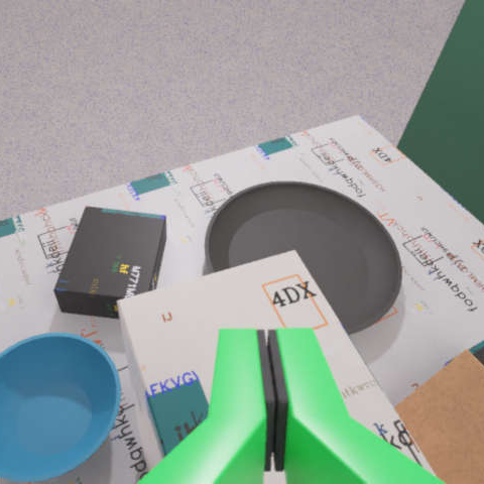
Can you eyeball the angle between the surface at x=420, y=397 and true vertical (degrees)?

45

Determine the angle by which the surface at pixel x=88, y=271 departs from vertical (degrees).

90

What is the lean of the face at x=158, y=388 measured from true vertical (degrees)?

90

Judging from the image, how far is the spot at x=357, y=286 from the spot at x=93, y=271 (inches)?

9.3

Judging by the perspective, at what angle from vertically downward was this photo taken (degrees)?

40

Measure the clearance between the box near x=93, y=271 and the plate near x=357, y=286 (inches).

1.5

